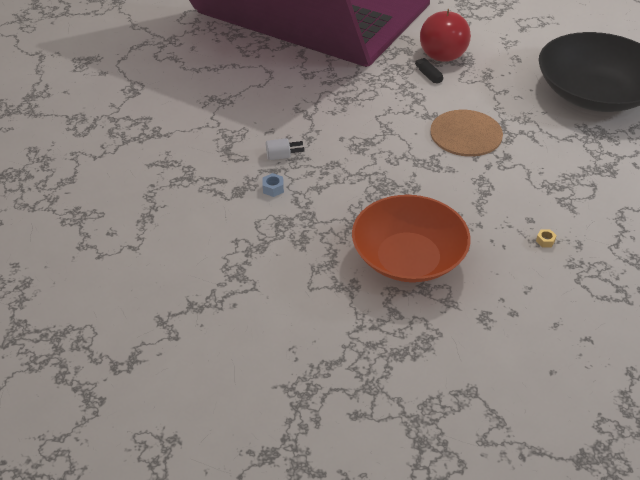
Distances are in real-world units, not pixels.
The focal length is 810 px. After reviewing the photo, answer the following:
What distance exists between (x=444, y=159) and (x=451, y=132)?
0.053m

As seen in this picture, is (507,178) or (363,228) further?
(507,178)

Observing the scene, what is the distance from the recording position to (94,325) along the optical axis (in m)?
0.858

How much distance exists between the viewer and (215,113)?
111.6 centimetres

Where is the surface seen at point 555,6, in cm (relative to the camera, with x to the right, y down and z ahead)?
(38.1, -37.8, 130.8)

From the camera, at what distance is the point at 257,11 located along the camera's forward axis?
1.196 m

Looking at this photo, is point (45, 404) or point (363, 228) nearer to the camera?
point (45, 404)

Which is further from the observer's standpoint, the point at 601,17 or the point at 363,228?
the point at 601,17

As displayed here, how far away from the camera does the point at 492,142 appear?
1.061 meters

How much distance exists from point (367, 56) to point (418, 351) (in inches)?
20.06

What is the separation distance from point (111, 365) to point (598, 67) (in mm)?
803

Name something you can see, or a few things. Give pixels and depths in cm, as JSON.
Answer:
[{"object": "bowl", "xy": [411, 237], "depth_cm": 94.0}, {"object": "coaster", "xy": [466, 133], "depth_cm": 107.4}]

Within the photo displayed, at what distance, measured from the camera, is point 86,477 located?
2.414 ft

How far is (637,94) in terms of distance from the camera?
112.3 centimetres

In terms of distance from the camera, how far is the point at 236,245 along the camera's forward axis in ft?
3.081

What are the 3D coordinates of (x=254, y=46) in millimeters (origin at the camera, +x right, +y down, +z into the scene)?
(-100, -295, 1233)

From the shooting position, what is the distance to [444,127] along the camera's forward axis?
108.4cm

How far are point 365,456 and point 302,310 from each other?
0.185m
